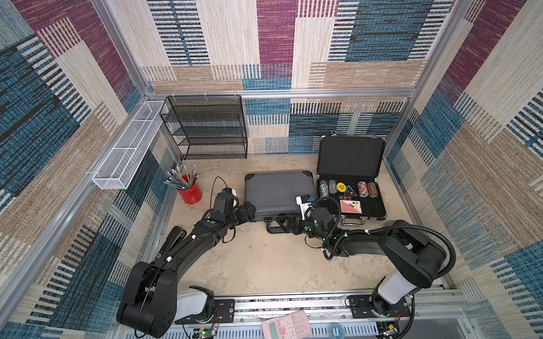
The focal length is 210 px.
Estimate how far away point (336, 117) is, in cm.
109.1
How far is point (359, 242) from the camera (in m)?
0.590
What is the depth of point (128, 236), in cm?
83.4
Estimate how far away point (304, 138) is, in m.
1.193
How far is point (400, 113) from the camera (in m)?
1.062
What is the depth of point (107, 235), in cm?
73.2
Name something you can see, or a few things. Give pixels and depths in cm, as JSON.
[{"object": "black poker set case", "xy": [351, 166], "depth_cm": 105.9}, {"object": "pink playing card deck", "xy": [353, 206], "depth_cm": 98.3}, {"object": "yellow dealer button", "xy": [341, 187], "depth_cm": 105.3}, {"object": "red poker chip stack", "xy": [362, 188], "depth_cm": 102.5}, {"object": "red metal pencil bucket", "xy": [192, 195], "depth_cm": 97.8}, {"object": "black mesh shelf rack", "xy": [206, 125], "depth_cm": 110.9}]
